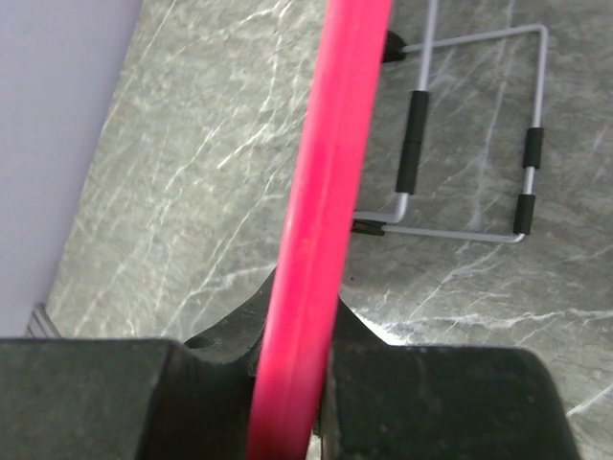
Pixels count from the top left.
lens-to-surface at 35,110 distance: 562 millimetres
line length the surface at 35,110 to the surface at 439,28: 584 millimetres
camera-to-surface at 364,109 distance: 60 millimetres
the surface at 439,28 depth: 300 millimetres
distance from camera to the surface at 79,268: 602 millimetres
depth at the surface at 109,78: 614 millimetres
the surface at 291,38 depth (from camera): 393 millimetres
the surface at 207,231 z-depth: 432 millimetres
